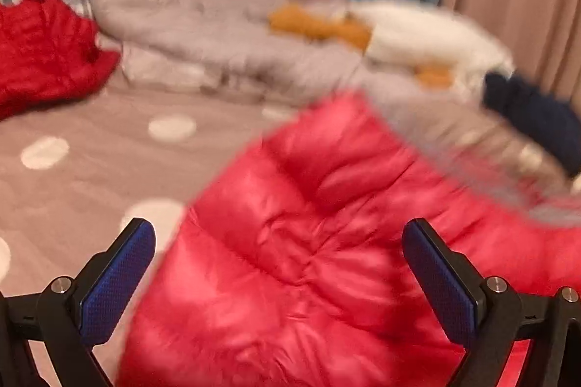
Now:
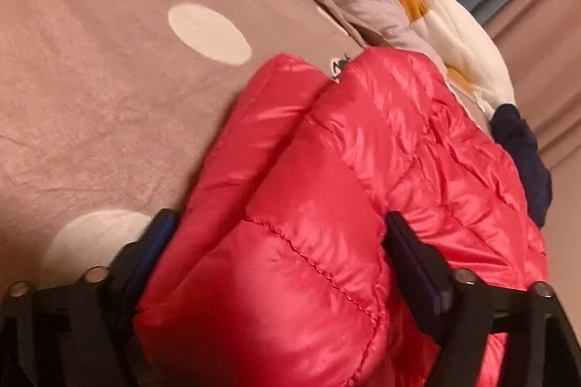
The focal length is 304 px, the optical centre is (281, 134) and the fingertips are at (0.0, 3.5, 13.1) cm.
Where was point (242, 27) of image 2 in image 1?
[182, 198]
